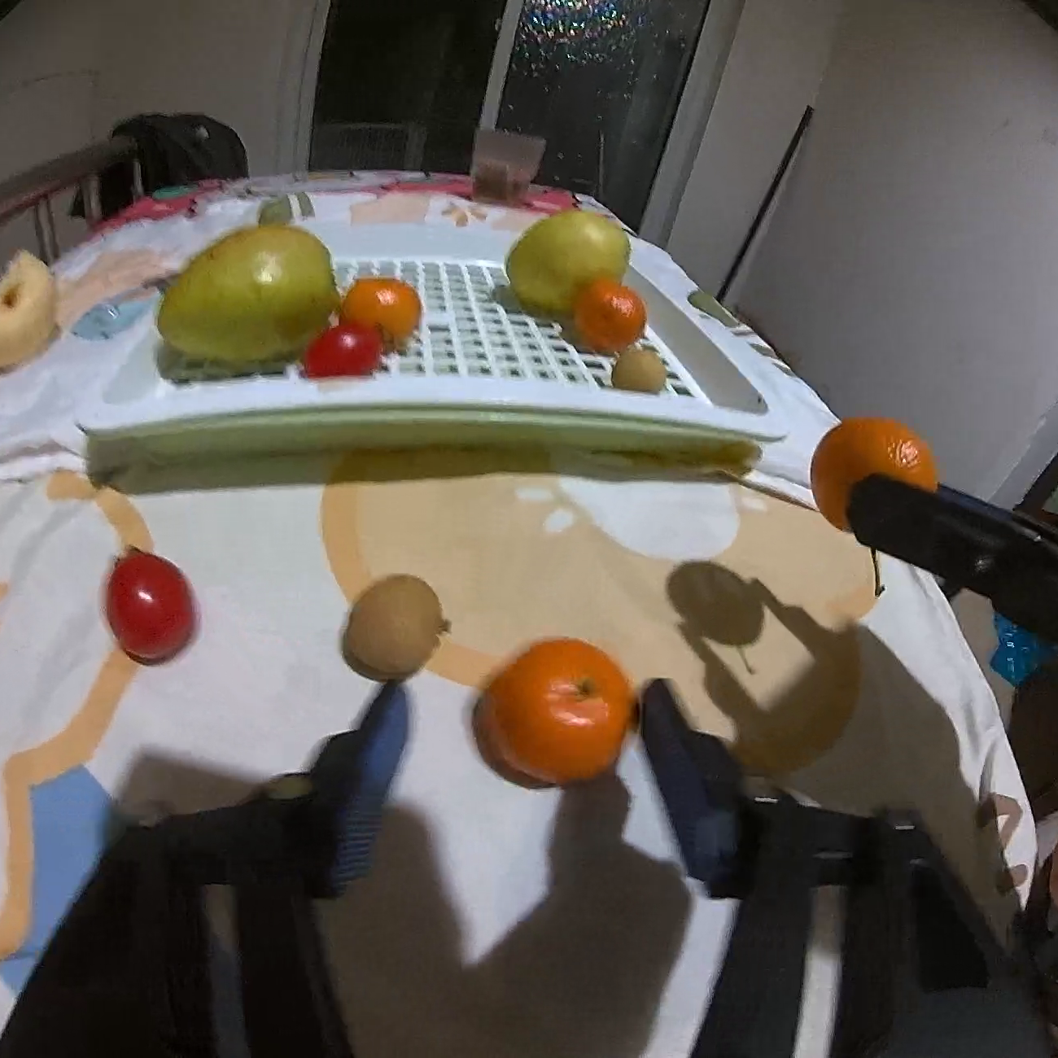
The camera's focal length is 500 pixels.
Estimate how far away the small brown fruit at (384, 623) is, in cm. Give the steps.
Physical span ≈ 2.4 cm
Endpoints: (353, 606), (434, 650)
Span in the image = √((434 − 353)² + (650 − 606)²) = 92 px
Depth = focal length × physical span ÷ span in the image = 500 × 2.4 ÷ 92 = 13.0 cm
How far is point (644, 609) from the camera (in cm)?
16.5
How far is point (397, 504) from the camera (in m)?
0.175
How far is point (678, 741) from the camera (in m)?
0.093
